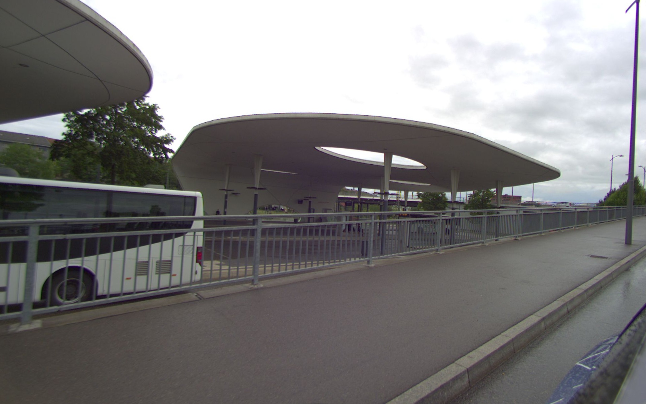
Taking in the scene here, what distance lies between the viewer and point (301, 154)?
93.4 ft

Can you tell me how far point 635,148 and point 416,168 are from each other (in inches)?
959

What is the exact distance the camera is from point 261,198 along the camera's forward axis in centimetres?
5173

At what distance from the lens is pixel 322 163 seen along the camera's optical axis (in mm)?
32363

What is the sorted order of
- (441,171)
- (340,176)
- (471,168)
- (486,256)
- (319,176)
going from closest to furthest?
(486,256) < (471,168) < (441,171) < (340,176) < (319,176)

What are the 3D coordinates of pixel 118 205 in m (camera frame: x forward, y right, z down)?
(8.78, -5.27, 0.19)

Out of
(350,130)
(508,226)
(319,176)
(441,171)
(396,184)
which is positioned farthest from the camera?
(396,184)

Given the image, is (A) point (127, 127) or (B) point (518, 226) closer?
(B) point (518, 226)

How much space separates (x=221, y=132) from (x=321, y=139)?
6952 millimetres

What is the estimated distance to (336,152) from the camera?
3040 cm

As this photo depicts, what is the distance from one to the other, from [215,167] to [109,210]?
34.8 meters

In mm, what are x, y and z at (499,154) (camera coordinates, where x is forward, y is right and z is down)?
(24130, 13037, -3010)

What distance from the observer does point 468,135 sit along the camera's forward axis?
1990 centimetres

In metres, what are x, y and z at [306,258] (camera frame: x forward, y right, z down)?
(18.00, -0.65, 3.14)

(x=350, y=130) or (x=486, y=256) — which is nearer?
(x=486, y=256)

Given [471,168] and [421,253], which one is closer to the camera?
[421,253]

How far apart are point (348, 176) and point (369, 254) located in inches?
839

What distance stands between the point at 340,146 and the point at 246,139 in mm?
6320

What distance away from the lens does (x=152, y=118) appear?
21.4m

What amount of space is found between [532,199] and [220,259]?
69.7 metres

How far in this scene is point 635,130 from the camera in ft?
36.2

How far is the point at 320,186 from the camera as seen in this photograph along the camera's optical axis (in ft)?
192

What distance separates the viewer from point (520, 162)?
1052 inches
